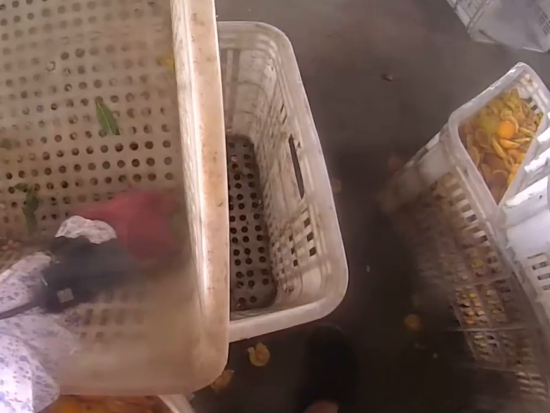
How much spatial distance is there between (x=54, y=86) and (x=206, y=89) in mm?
320

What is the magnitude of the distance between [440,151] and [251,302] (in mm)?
379

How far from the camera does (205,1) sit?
17.7 centimetres

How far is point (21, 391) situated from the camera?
17.3cm

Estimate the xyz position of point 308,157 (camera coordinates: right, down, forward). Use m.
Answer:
(0.037, -0.052, 0.398)

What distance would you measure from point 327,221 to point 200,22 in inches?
9.42

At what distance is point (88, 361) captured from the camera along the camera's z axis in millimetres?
256

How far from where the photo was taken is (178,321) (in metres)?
0.307

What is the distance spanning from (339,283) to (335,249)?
32mm

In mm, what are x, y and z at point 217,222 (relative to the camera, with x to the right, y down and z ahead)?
(-34, 9, 218)

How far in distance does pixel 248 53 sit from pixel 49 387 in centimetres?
45.8

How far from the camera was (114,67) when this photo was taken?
40.5cm

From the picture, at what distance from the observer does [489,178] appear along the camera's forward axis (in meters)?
0.499

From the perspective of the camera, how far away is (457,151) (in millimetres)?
436

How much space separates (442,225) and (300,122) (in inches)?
11.43

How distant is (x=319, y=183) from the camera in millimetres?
384

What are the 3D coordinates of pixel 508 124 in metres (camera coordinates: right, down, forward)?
(0.395, -0.132, 0.515)

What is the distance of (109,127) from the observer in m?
0.429
